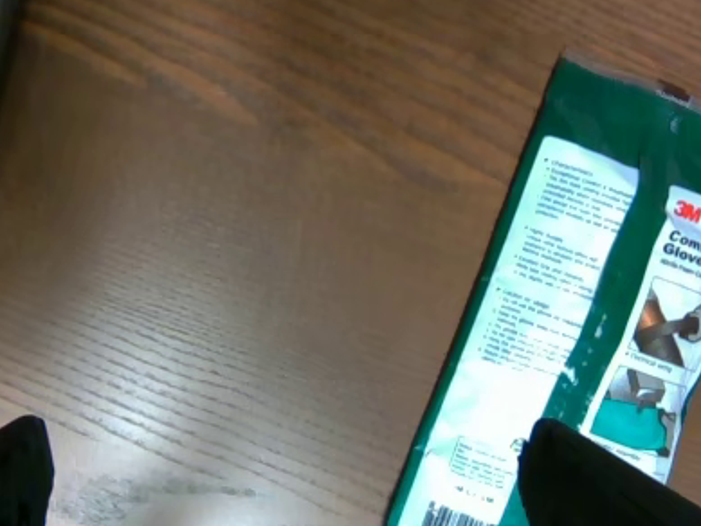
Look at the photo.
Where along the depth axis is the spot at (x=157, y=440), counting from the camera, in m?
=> Somewhere near 0.298 metres.
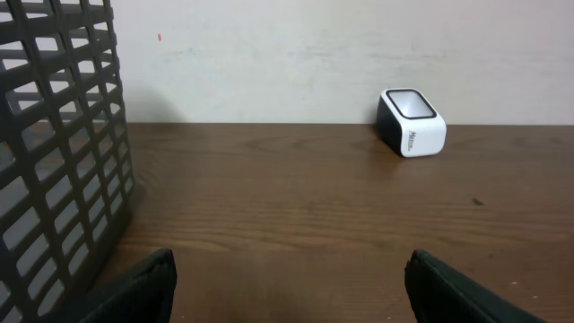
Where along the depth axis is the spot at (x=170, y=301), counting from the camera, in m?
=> Somewhere near 0.097 metres.
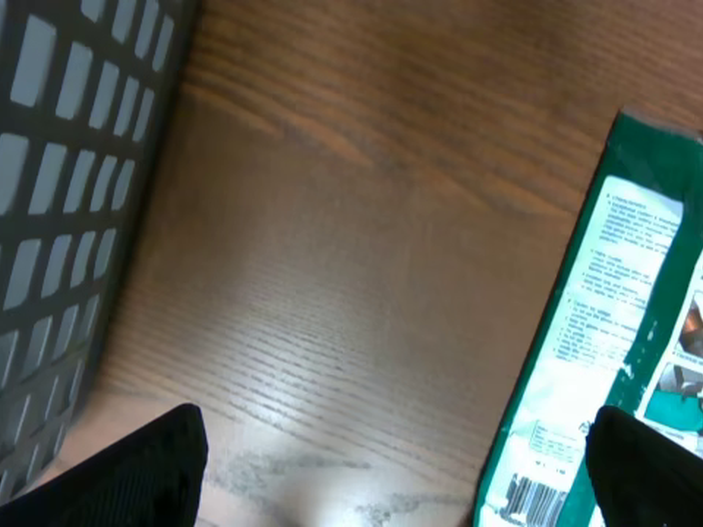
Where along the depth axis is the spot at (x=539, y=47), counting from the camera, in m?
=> Somewhere near 0.280 metres.
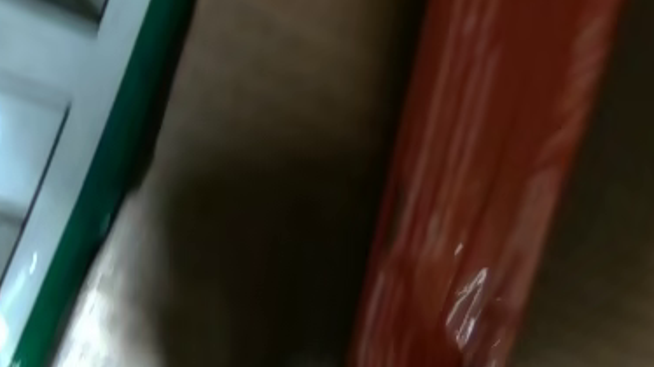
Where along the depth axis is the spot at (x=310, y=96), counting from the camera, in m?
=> Somewhere near 0.084 metres.
